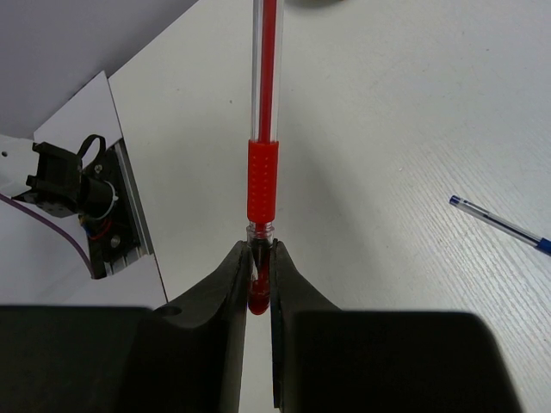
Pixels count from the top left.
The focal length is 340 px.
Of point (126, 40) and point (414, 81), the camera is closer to point (414, 81).
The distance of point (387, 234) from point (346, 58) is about 245 millimetres.
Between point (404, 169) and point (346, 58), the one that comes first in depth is point (404, 169).
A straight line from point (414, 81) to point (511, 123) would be 116 millimetres long.
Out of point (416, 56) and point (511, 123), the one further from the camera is point (416, 56).
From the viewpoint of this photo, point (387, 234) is 368 millimetres away.
